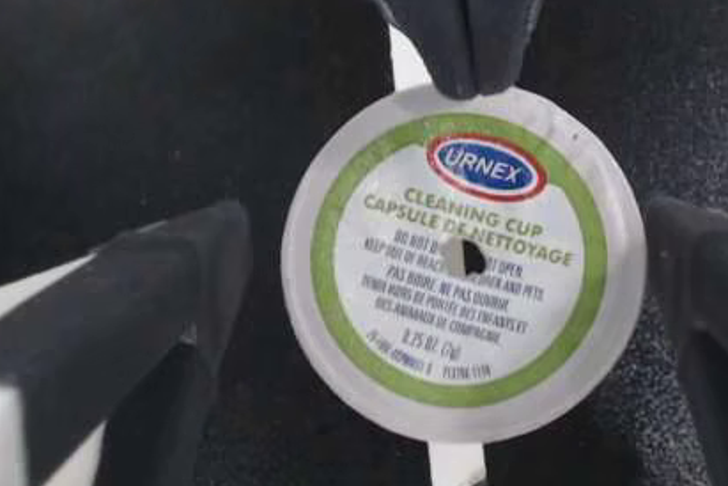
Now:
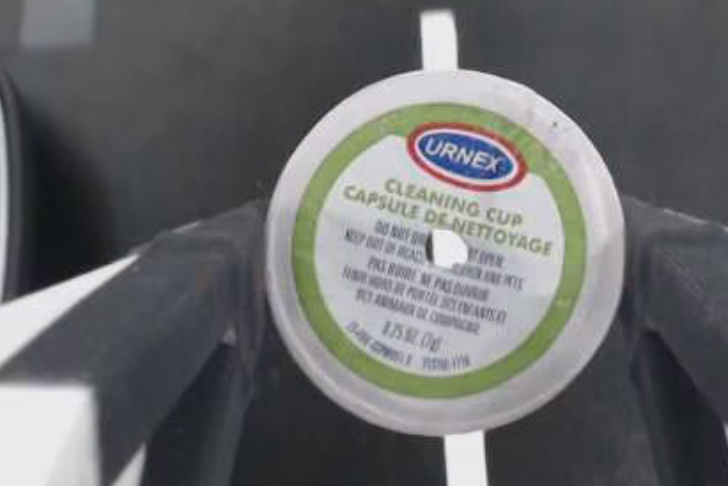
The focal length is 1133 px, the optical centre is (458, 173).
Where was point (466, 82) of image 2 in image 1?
moved
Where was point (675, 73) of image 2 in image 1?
out of view
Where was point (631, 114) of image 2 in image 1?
out of view
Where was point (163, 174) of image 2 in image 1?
out of view
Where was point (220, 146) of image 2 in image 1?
out of view
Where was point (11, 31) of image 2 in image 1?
out of view
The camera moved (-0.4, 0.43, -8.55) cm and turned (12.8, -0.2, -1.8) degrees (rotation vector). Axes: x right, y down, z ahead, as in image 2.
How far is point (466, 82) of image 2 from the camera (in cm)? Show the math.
In image 1: it moved, so can't triangulate
Depth ≈ 11.6 cm
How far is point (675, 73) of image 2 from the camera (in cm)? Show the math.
In image 1: out of view, so can't triangulate
Depth ≈ 29.5 cm
